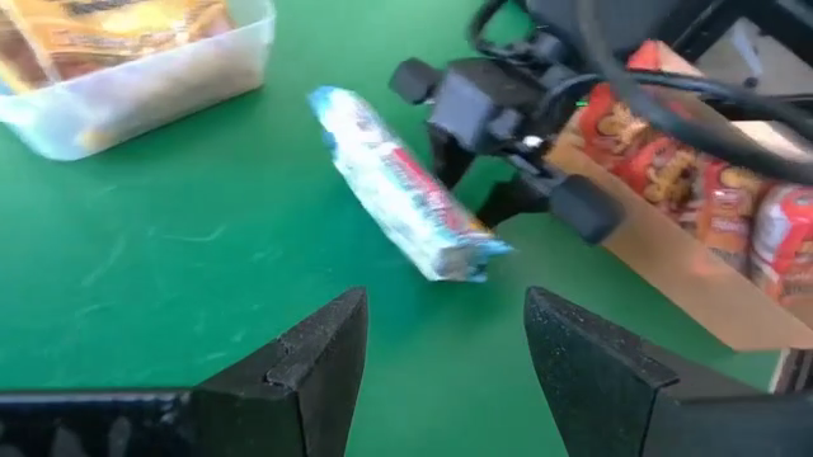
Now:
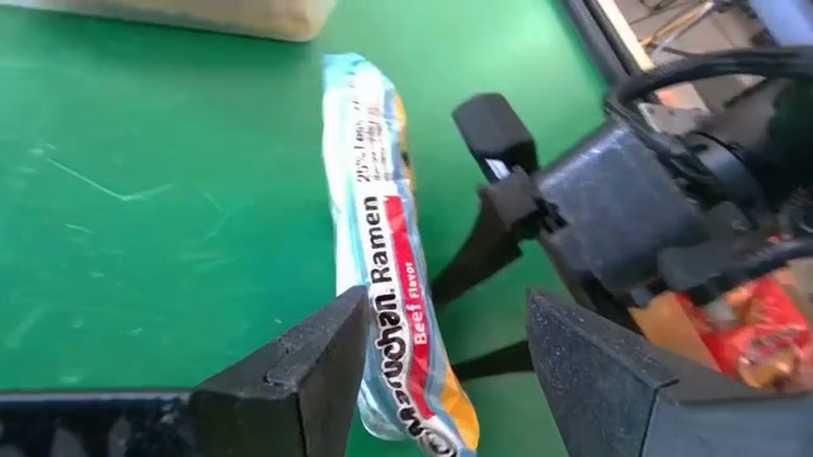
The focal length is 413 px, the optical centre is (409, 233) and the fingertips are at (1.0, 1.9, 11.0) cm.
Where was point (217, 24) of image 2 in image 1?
[201, 105]
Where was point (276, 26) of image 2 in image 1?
[237, 87]
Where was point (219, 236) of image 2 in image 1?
[272, 236]
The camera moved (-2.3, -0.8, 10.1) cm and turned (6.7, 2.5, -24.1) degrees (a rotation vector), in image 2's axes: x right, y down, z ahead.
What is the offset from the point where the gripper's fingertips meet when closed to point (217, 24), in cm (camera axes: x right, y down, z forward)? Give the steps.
Same point in image 1: (201, 105)
Lens distortion: small
With the camera's turn undone = (201, 105) rotated by (-6.7, -2.5, 24.1) degrees = (247, 78)
Shift in y = 78 - 24 = 54 px
Pixels from centre = 78 - 233 = -155 px
Depth = (focal length × move down - pixels from centre × move ahead) / shift = (413 × (-0.8) - (-155) × 10.1) / 54 = (-330.4 - (-1565.5)) / 54 = 1235.1 / 54 = 22.9 cm
Right of the camera ≈ -10.8 cm
Down from the camera ≈ -11.7 cm
Offset = (right, down, depth) - fingertips = (-10.8, -11.7, 22.9) - (1.0, 1.9, 11.0) = (-11.8, -13.6, 11.9) cm
Would the fingertips close on that exact spot? no
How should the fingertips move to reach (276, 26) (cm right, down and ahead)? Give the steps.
Same point in image 1: (237, 87)
Lens distortion: small
With the camera's turn undone = (237, 87) rotated by (-6.7, -2.5, 24.1) degrees = (287, 78)
Shift in y = 78 - 26 = 52 px
Pixels from centre = 78 - 233 = -155 px
Depth = (focal length × move down - pixels from centre × move ahead) / shift = (413 × (-0.8) - (-155) × 10.1) / 52 = (-330.4 - (-1565.5)) / 52 = 1235.1 / 52 = 23.8 cm
Right of the camera ≈ -7.8 cm
Down from the camera ≈ -12.1 cm
Offset = (right, down, depth) - fingertips = (-7.8, -12.1, 23.8) - (1.0, 1.9, 11.0) = (-8.8, -14.0, 12.8) cm
Would the fingertips close on that exact spot? no
